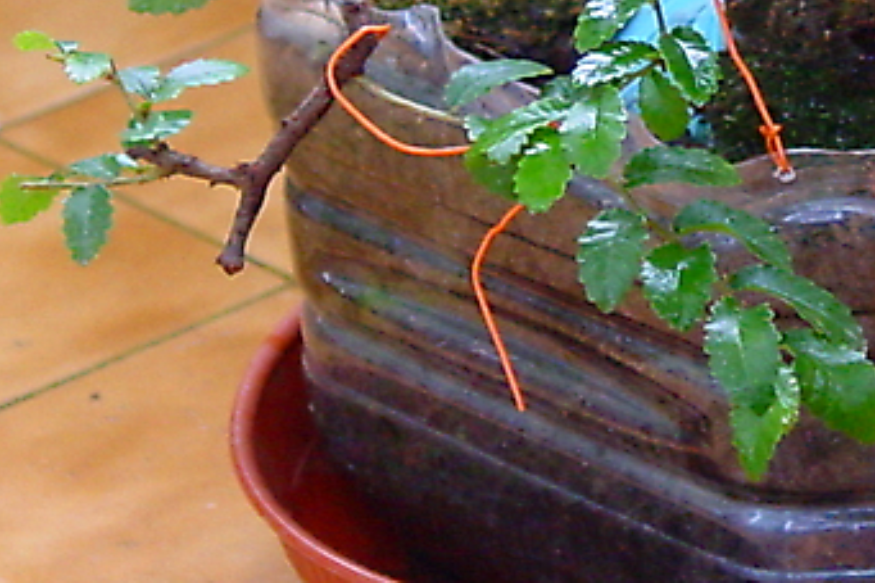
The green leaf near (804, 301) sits 53.5 cm from the camera.
